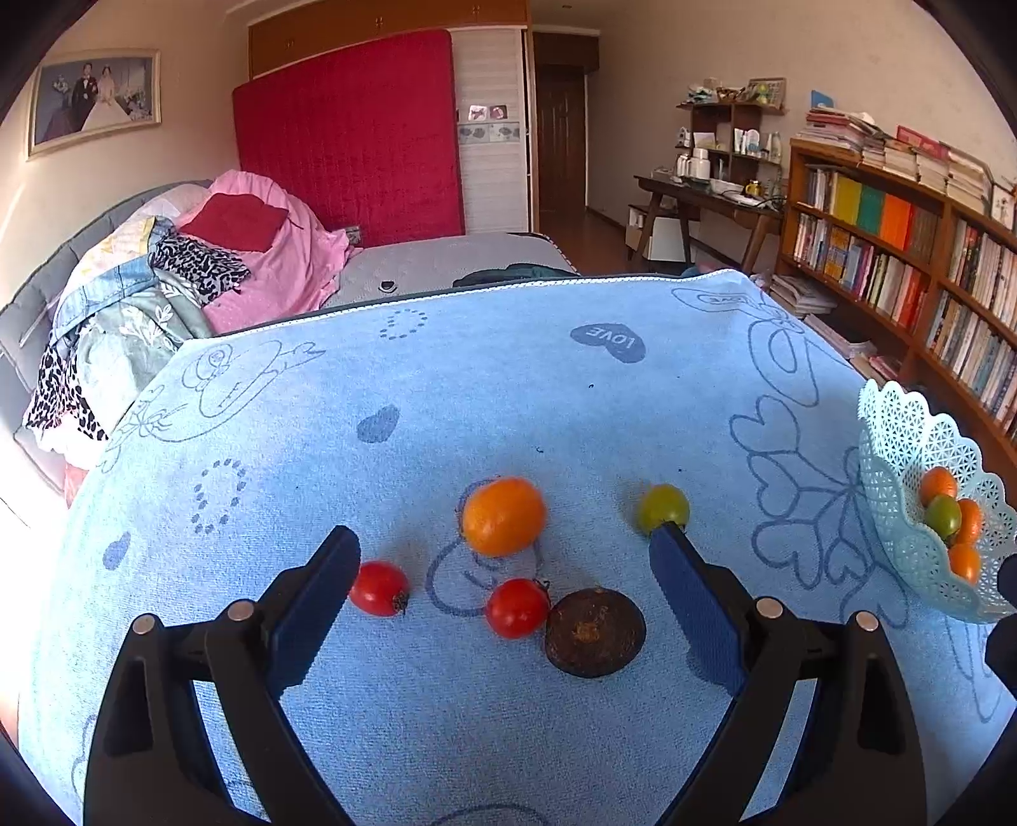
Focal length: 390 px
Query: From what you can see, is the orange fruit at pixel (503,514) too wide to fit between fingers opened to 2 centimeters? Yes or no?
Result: yes
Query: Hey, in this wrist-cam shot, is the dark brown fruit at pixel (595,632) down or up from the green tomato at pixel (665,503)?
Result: down
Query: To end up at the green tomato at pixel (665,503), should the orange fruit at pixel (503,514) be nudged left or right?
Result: right
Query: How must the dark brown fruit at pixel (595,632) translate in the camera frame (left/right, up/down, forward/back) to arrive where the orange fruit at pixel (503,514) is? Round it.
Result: 4 centimeters left, 4 centimeters up, 4 centimeters forward
